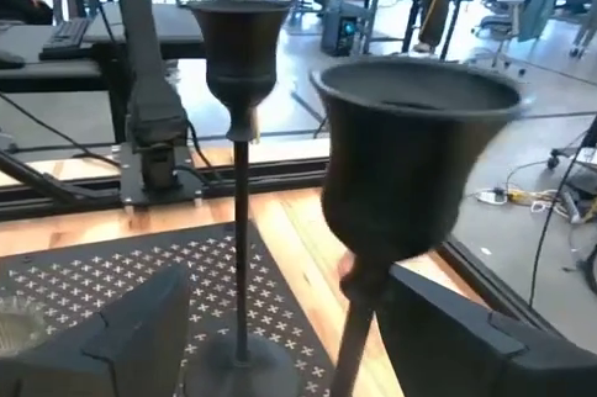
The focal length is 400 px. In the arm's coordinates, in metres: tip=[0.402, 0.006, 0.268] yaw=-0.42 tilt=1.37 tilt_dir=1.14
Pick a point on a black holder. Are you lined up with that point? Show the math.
Black holder: pixel (241, 377)
Going straight down, the gripper lands at: (286, 277)
Error right in the image ~ -0.008 m
Error up in the image ~ 0.062 m (measured parallel to the ground, though from here the point appears below the landing spot)
Image right, in the arm's axes = (cos(yaw), sin(yaw)) = (cos(-0.42), sin(-0.42)) = (0.913, -0.408)
Image up, in the arm's axes = (-sin(yaw), cos(yaw)) = (0.408, 0.913)
Move = error right * image right + error up * image up = -0.008 * (0.913, -0.408) + 0.062 * (0.408, 0.913) = (0.018, 0.060) m
Goal = tip + move = (0.402, 0.006) + (0.018, 0.060) = (0.420, 0.066) m
Length of the move = sqrt(0.018**2 + 0.060**2) = 0.063 m
Lined up (within 0.02 m)? 0.063 >= 0.02, so no
